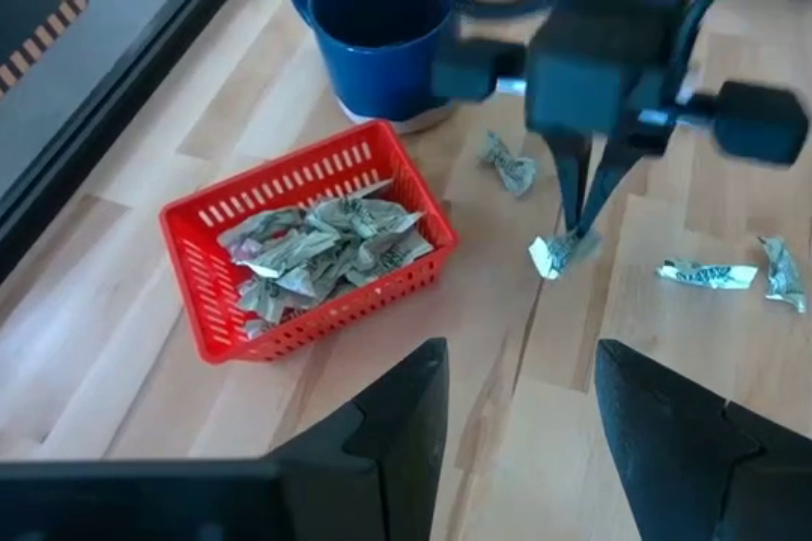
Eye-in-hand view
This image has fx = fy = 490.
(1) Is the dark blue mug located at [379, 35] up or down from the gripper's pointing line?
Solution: up
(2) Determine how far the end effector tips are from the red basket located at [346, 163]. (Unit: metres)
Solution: 0.263 metres
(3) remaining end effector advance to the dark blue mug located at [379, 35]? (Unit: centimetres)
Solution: 33.9 centimetres
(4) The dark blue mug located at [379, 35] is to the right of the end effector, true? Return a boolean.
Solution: false
